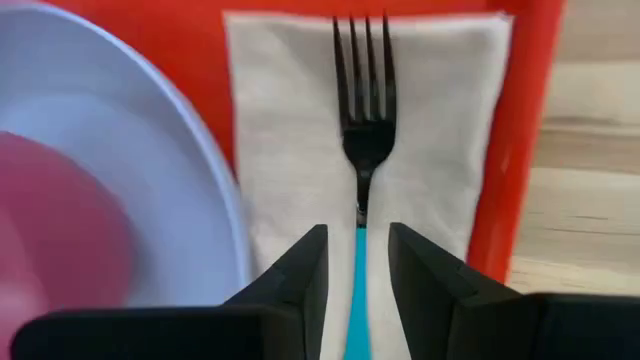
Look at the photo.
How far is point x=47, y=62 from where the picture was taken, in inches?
~7.1 in
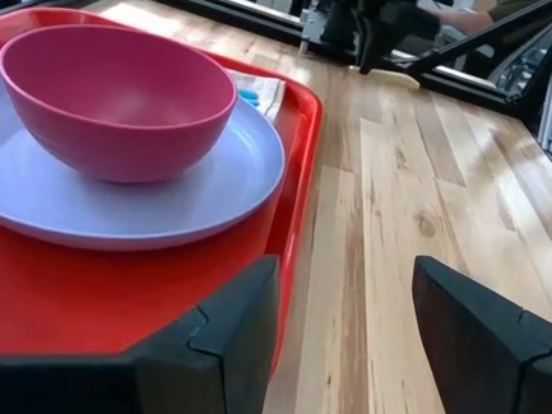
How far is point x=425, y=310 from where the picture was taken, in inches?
~3.7 in
